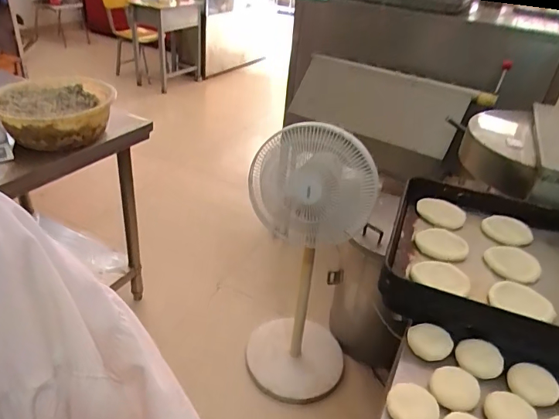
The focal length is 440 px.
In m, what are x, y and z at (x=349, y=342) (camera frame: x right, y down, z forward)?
(0.273, 0.514, 1.696)

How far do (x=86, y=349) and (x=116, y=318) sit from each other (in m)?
0.021

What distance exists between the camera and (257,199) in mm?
1247

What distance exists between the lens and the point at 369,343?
5.416 feet

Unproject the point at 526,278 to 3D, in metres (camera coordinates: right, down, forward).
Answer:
(0.460, 0.129, 0.818)

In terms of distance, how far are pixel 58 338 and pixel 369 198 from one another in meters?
1.017

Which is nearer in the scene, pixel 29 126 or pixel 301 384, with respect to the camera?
pixel 29 126

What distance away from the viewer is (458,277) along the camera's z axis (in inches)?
31.52

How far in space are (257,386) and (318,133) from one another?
0.957 meters

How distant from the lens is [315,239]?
50.59 inches

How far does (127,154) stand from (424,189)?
106.6 centimetres

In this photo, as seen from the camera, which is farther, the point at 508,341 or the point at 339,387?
the point at 339,387

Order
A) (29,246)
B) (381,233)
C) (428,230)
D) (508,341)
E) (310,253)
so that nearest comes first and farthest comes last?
(29,246), (508,341), (428,230), (310,253), (381,233)

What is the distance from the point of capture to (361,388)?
157.5 centimetres

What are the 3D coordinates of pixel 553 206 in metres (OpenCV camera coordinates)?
(0.618, -0.006, 0.991)

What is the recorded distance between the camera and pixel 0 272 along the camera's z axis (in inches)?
7.47

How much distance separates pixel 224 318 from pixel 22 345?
6.082ft

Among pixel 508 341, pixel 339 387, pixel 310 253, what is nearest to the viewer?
pixel 508 341

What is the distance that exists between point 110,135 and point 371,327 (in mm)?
1181

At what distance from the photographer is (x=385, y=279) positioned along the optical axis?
79.3 cm

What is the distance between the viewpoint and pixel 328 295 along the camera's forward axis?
5.381 ft

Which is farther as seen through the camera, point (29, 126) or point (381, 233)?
point (381, 233)

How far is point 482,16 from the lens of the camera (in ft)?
6.728
